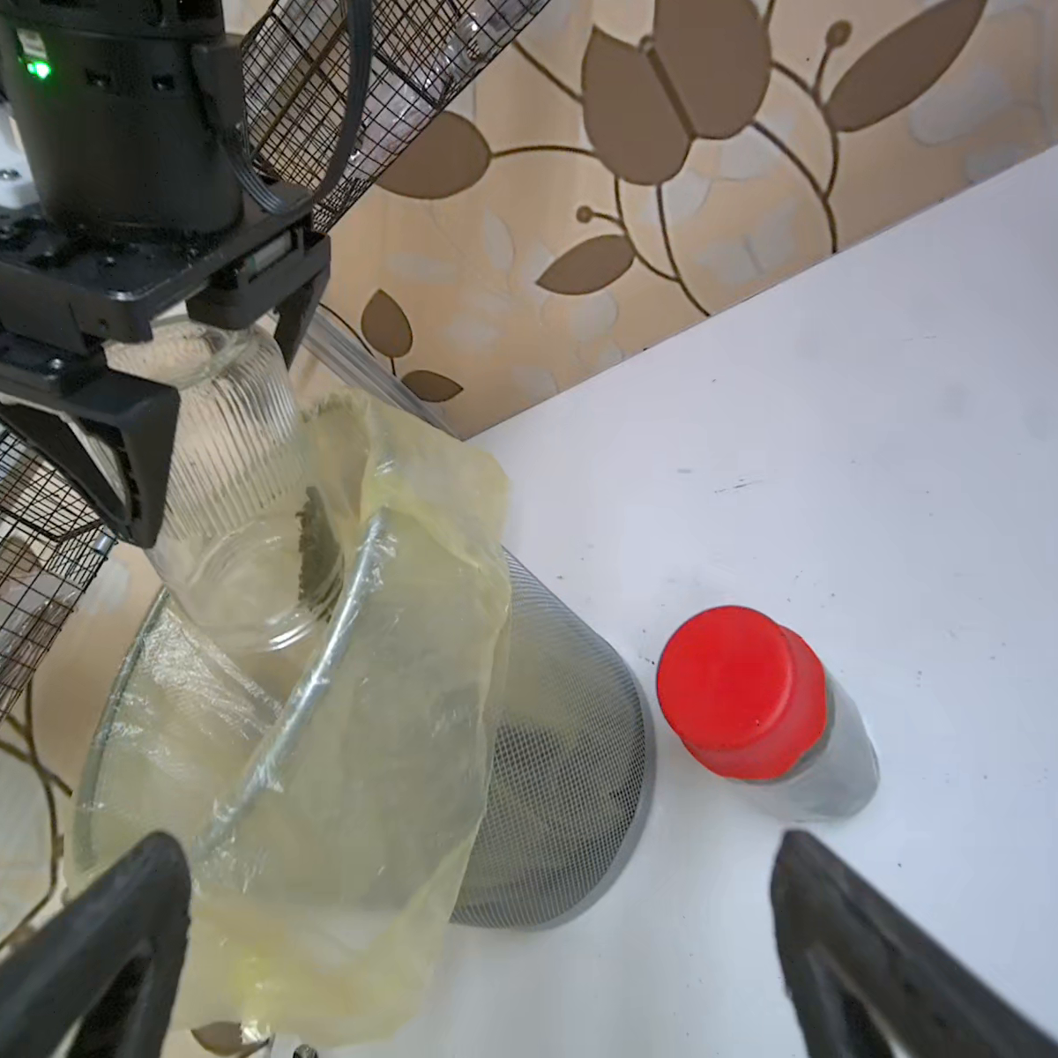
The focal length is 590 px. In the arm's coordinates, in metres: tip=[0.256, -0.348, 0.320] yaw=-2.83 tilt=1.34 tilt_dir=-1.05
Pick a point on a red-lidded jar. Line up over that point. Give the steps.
Red-lidded jar: at (748, 696)
Spot straight below the gripper: (945, 1048)
Offset right in the image ≈ 0.003 m
Offset up in the image ≈ 0.101 m
Image right, in the arm's axes = (cos(yaw), sin(yaw)) = (cos(-2.83), sin(-2.83)) = (-0.952, -0.307)
Image up, in the arm's axes = (-sin(yaw), cos(yaw)) = (0.307, -0.952)
Move = offset right × image right + offset up × image up = 0.003 × (-0.952, -0.307) + 0.101 × (0.307, -0.952) = (0.028, -0.097) m
Goal = tip + move = (0.256, -0.348) + (0.028, -0.097) = (0.284, -0.445) m
Length of the move = √(0.028² + (-0.097)²) = 0.101 m
Lined up to begin with (within 0.02 m)? 0.101 ≥ 0.02, so no
